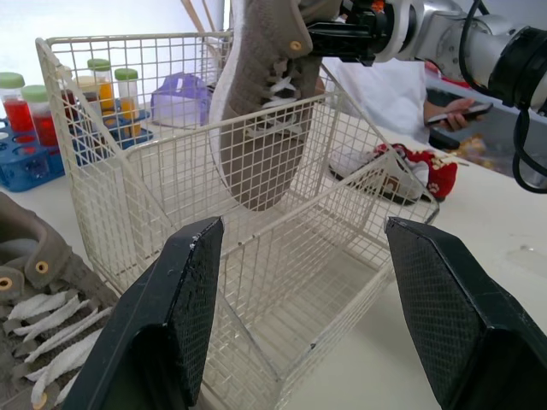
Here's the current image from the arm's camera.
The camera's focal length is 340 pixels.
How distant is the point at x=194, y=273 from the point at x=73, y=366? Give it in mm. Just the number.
188
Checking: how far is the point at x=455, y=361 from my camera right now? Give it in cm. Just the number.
6.4
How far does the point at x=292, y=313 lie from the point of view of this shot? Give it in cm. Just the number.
33.0
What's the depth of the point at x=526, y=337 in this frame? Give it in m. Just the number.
0.055
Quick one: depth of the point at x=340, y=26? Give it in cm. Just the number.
28.1
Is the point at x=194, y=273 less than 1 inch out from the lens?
No.
